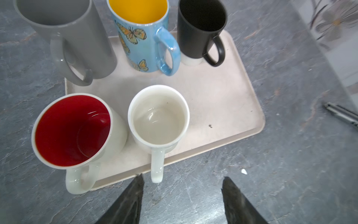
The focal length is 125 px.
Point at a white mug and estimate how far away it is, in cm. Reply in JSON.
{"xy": [158, 119], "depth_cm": 24.8}
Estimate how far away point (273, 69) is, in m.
0.348
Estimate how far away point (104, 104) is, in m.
0.161
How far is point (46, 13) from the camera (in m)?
0.167
